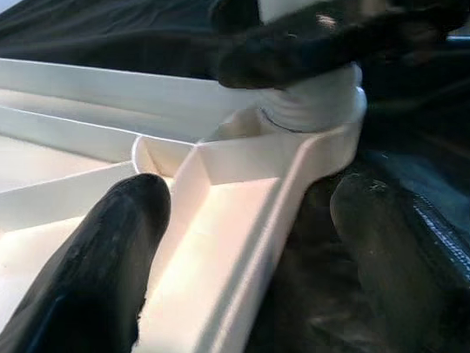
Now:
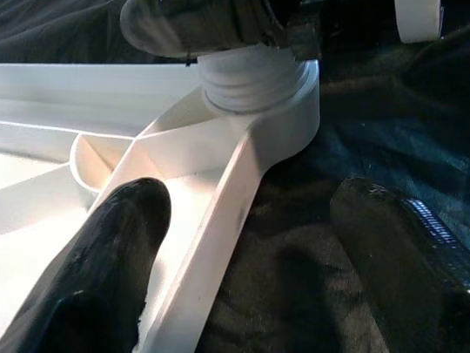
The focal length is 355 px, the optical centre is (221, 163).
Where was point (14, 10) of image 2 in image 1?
[46, 12]
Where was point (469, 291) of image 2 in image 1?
on the gripper
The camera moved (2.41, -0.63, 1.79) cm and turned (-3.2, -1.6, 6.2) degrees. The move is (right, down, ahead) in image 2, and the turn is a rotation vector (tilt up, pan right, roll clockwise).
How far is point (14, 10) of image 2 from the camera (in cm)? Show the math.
Match in image 1: (46, 12)
Lens distortion: small
With the camera's turn undone = (46, 12) rotated by (3.2, 1.6, -6.2) degrees = (38, 10)
Parallax in x = 38 - 14 = 24 px
Pixels from centre = 38 - 221 = -183 px
Depth = (focal length * move right - pixels from centre * move ahead) / parallax = (355 * 2.41 - (-183) * 1.79) / 24 = (855.55 - (-327.57)) / 24 = 1183.12 / 24 = 49.3 cm
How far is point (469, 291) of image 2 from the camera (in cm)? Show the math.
Match in image 1: it moves with the camera, so can't triangulate
Depth: about 5.6 cm
